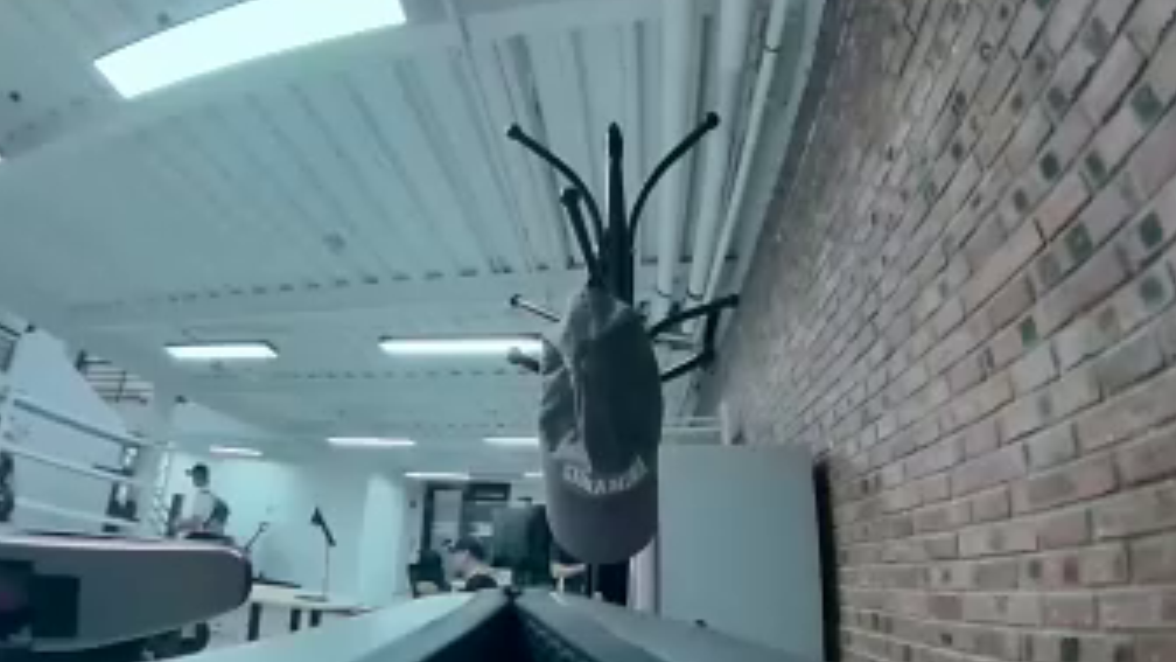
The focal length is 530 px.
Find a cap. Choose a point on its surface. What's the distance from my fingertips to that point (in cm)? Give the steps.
Where the fingertips would meet: at (488, 560), depth ≈ 10.7 cm
Cap: at (600, 366), depth ≈ 49.8 cm
Ahead = object depth - fingertip depth = 49.8 - 10.7 = 39.1 cm
Right of the fingertips ≈ 8.3 cm
Down from the fingertips ≈ -0.1 cm
Straight-line distance = sqrt(ahead^2 + right^2 + down^2) = sqrt(39.1^2 + 8.3^2 + (-0.1)^2) = 40.0 cm
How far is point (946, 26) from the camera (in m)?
0.77
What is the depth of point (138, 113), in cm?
202.7
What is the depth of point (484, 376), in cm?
428.6
